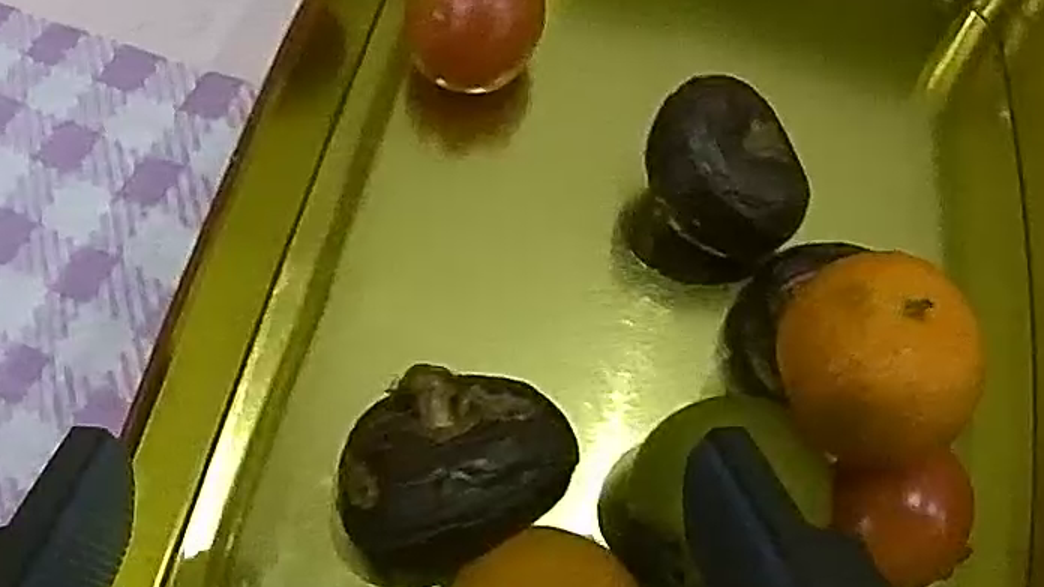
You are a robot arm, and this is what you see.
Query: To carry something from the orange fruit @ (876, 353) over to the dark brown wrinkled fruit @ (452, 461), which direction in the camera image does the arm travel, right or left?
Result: Left.
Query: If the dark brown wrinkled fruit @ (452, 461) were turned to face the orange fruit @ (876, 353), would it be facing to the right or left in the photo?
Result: Right.
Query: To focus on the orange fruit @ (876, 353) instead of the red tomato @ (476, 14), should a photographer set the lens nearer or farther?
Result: Nearer.
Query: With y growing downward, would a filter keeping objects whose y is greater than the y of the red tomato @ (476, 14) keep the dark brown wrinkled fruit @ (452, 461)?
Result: Yes.
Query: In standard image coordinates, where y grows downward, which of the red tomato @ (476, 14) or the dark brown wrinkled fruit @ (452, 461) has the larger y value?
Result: The dark brown wrinkled fruit.
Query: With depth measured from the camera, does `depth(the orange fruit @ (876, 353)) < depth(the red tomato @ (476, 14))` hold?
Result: Yes.
